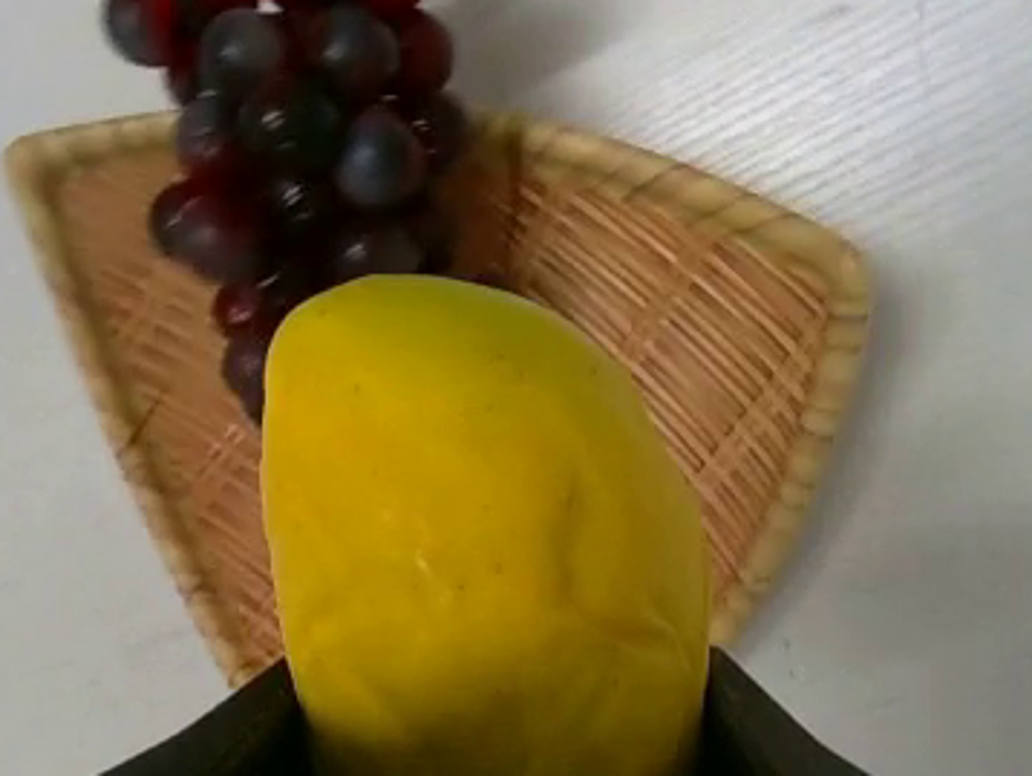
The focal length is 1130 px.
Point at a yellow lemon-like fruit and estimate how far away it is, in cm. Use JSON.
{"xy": [482, 512], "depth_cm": 10.7}
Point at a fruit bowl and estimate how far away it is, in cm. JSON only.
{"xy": [730, 304], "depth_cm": 28.0}
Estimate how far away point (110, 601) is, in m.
0.40
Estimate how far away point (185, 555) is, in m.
0.34
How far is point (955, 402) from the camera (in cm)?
29.2
